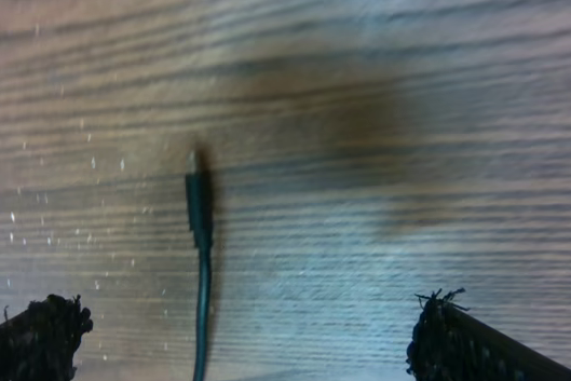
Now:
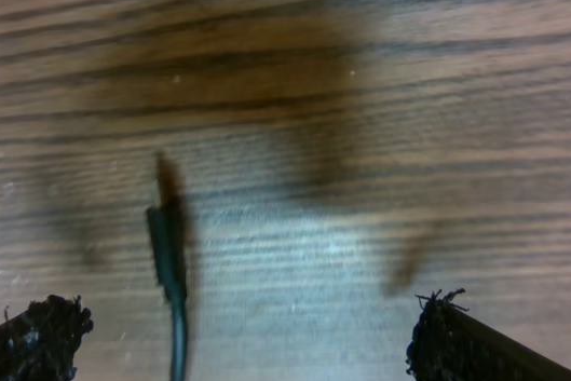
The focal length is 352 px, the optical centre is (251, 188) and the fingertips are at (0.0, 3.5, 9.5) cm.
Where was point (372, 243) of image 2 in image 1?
[365, 215]
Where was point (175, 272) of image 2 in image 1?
[203, 221]
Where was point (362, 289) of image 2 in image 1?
[358, 259]
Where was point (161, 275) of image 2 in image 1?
[193, 223]
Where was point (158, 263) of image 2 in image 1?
[191, 214]
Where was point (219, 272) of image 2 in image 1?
[240, 236]
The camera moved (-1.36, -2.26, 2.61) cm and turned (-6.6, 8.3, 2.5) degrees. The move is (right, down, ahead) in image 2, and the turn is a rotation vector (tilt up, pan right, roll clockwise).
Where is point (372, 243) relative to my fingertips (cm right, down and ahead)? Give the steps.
Match in image 1: (365, 215)
Lens distortion: small
Corrected for the turn = (365, 215) rotated by (6.6, -8.3, -2.5) degrees = (311, 170)
Disparity in y = 170 − 243 = -73 px
Pixels from centre = 170 − 188 = -18 px
Depth = (focal length × move down − pixels from centre × move ahead) ÷ disparity = (352 × (-2.26) − (-18) × 2.61) ÷ (-73) = (-795.52 − (-46.98)) ÷ (-73) = -748.54 ÷ (-73) = 10.3 cm
Right of the camera = (x − centre x) × depth ÷ focal length = (372 − 251) × 10.3 ÷ 352 = 3.5 cm
Down from the camera = (y − centre y) × depth ÷ focal length = (243 − 188) × 10.3 ÷ 352 = 1.6 cm
From the fingertips = (right, down, depth) − fingertips = (3.5, 1.6, 10.3) − (0.0, 3.5, 9.5) = (3.5, -1.9, 0.8) cm
Would closing now pinch that exact spot? no
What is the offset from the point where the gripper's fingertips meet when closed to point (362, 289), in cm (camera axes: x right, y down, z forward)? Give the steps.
Match in image 1: (358, 259)
Lens distortion: small
Corrected for the turn = (358, 259) rotated by (6.6, -8.3, -2.5) degrees = (305, 213)
Disparity in y = 213 − 289 = -76 px
Pixels from centre = 213 − 188 = 25 px
Depth = (focal length × move down − pixels from centre × move ahead) ÷ disparity = (352 × (-2.26) − 25 × 2.61) ÷ (-76) = (-795.52 − 65.25) ÷ (-76) = -860.77 ÷ (-76) = 11.3 cm
Right of the camera = (x − centre x) × depth ÷ focal length = (362 − 251) × 11.3 ÷ 352 = 3.6 cm
Down from the camera = (y − centre y) × depth ÷ focal length = (289 − 188) × 11.3 ÷ 352 = 3.2 cm
From the fingertips = (right, down, depth) − fingertips = (3.6, 3.2, 11.3) − (0.0, 3.5, 9.5) = (3.6, -0.3, 1.8) cm
Would closing now pinch that exact spot? no
